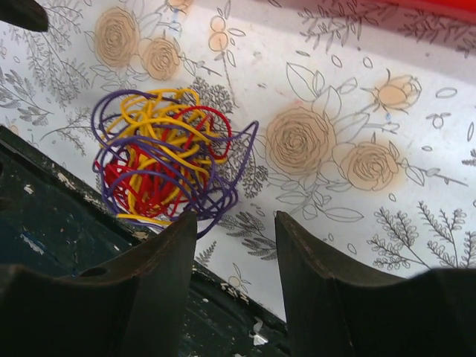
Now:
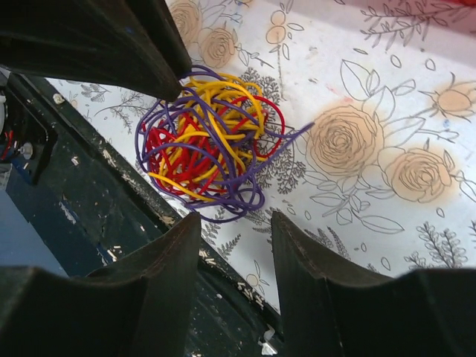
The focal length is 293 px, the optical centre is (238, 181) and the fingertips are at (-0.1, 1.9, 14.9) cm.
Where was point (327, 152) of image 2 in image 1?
[286, 154]
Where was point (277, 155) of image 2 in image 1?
[239, 162]
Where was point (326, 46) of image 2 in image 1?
[270, 50]
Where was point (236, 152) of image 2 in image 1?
[194, 163]
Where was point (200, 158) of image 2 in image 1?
[162, 183]
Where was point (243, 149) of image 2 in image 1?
[200, 157]
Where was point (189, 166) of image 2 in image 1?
[154, 192]
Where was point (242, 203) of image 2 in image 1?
[214, 206]
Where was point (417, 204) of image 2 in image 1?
[372, 193]
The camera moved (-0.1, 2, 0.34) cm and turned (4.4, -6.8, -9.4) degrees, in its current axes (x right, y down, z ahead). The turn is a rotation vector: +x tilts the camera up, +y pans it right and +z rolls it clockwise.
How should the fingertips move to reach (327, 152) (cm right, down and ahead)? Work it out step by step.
In image 1: (286, 154)
Lens distortion: small
With the camera's turn undone = (286, 154) rotated by (-4.4, 6.8, 9.4) degrees = (324, 187)
Disparity in y = 187 - 152 = 35 px
Pixels from centre = 187 - 181 = 6 px
Depth = (focal length × move down - pixels from centre × move ahead) / disparity = (293 × 2 - 6 × 0.34) / 35 = (586 - 2.04) / 35 = 583.96 / 35 = 16.7 cm
Right of the camera = (x - centre x) × depth / focal length = (327 - 238) × 16.7 / 293 = 5.1 cm
Down from the camera = (y - centre y) × depth / focal length = (152 - 181) × 16.7 / 293 = -1.7 cm
From the fingertips = (right, down, depth) - fingertips = (5.1, -1.7, 16.7) - (-0.1, 1.9, 14.9) = (5.2, -3.6, 1.8) cm
If I closed now, would that point be between the fingertips? no
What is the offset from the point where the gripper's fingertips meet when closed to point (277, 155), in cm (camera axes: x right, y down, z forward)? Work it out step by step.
In image 1: (239, 162)
Lens distortion: small
With the camera's turn undone = (239, 162) rotated by (-4.4, 6.8, 9.4) degrees = (275, 188)
Disparity in y = 188 - 155 = 33 px
Pixels from centre = 188 - 181 = 7 px
Depth = (focal length × move down - pixels from centre × move ahead) / disparity = (293 × 2 - 7 × 0.34) / 33 = (586 - 2.38) / 33 = 583.62 / 33 = 17.7 cm
Right of the camera = (x - centre x) × depth / focal length = (277 - 238) × 17.7 / 293 = 2.4 cm
Down from the camera = (y - centre y) × depth / focal length = (155 - 181) × 17.7 / 293 = -1.6 cm
From the fingertips = (right, down, depth) - fingertips = (2.4, -1.6, 17.7) - (-0.1, 1.9, 14.9) = (2.5, -3.5, 2.8) cm
If I closed now, would that point be between the fingertips? no
